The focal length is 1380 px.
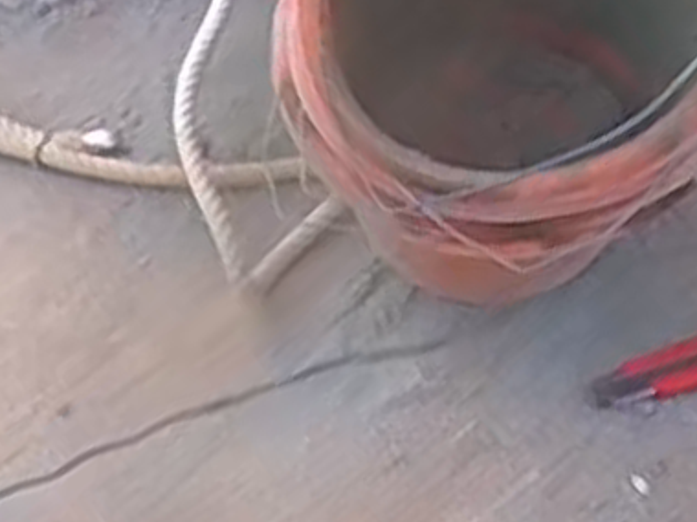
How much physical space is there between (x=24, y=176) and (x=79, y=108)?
63 mm

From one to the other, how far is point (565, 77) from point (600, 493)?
0.794 ft

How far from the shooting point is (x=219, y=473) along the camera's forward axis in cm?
76.8

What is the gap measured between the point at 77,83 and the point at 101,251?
134 millimetres

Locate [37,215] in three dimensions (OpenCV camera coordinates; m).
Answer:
(-0.190, -0.028, 0.843)

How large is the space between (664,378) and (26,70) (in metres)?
0.456

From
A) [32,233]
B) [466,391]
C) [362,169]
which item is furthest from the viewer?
[32,233]

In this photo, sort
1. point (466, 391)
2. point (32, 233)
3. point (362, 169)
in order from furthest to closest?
1. point (32, 233)
2. point (466, 391)
3. point (362, 169)

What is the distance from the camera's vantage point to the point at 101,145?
2.805 feet

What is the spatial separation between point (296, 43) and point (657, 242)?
263 millimetres

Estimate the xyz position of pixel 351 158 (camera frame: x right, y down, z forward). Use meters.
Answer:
(0.001, -0.045, 0.607)

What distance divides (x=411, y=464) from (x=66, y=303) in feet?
0.750

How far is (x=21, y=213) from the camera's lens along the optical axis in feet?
2.779

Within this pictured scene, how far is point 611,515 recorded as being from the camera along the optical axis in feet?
2.338

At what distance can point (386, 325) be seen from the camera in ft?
2.577

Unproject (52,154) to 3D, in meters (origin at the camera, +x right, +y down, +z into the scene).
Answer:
(-0.184, -0.066, 0.856)

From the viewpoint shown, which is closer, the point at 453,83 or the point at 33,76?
the point at 453,83

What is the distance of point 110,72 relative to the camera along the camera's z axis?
35.61 inches

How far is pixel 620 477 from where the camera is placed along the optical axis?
28.39 inches

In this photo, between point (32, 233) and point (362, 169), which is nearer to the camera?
point (362, 169)

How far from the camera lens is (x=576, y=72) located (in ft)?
2.613

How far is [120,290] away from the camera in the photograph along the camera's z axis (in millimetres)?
820
